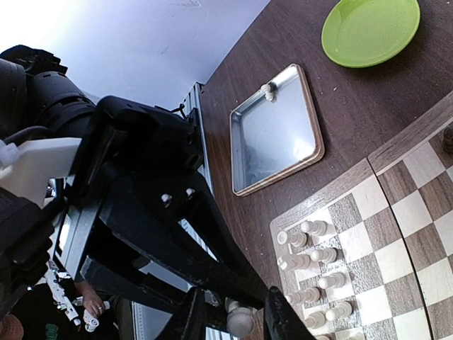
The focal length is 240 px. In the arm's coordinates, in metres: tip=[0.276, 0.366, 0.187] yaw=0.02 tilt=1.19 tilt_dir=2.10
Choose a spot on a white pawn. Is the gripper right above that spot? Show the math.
White pawn: at (342, 311)
Spot straight below the gripper: (234, 297)
Offset right in the picture ~ -0.019 m (as if seen from straight overhead; perspective puts the point's pixel right of the landing spot)
Offset up in the picture ~ -0.023 m
Picture right, in the arm's axes = (cos(yaw), sin(yaw)) = (cos(0.02), sin(0.02)) = (1.000, 0.020)
Picture up, in the arm's axes = (-sin(yaw), cos(yaw)) = (-0.020, 1.000)
Move = offset right * picture right + offset up * picture up = -0.019 * (1.000, 0.020) + (-0.023) * (-0.020, 1.000) = (-0.019, -0.023) m
Goal = tip + move = (0.276, 0.366) + (-0.019, -0.023) = (0.257, 0.343) m
Distance to move = sqrt((-0.019)**2 + (-0.023)**2) = 0.030 m
Lined up (within 0.02 m)? 0.030 >= 0.02, so no
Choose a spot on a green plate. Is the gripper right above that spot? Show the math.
Green plate: at (365, 32)
Spot straight below the gripper: (234, 297)
Offset right in the picture ~ 0.099 m
Offset up in the picture ~ 0.279 m
Picture right, in the arm's axes = (cos(yaw), sin(yaw)) = (cos(0.02), sin(0.02)) = (1.000, 0.020)
Picture up, in the arm's axes = (-sin(yaw), cos(yaw)) = (-0.020, 1.000)
Move = offset right * picture right + offset up * picture up = 0.099 * (1.000, 0.020) + 0.279 * (-0.020, 1.000) = (0.093, 0.281) m
Goal = tip + move = (0.276, 0.366) + (0.093, 0.281) = (0.369, 0.647) m
Distance to move = sqrt(0.093**2 + 0.281**2) = 0.296 m
Lined up (within 0.02 m)? 0.296 >= 0.02, so no
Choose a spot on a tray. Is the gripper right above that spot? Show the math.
Tray: at (276, 136)
Spot straight below the gripper: (234, 297)
Offset right in the picture ~ -0.095 m (as if seen from straight overhead; perspective puts the point's pixel right of the landing spot)
Offset up in the picture ~ 0.220 m
Picture right, in the arm's axes = (cos(yaw), sin(yaw)) = (cos(0.02), sin(0.02)) = (1.000, 0.020)
Picture up, in the arm's axes = (-sin(yaw), cos(yaw)) = (-0.020, 1.000)
Move = offset right * picture right + offset up * picture up = -0.095 * (1.000, 0.020) + 0.220 * (-0.020, 1.000) = (-0.099, 0.218) m
Goal = tip + move = (0.276, 0.366) + (-0.099, 0.218) = (0.177, 0.584) m
Distance to move = sqrt((-0.099)**2 + 0.218**2) = 0.239 m
Lined up (within 0.02 m)? 0.239 >= 0.02, so no
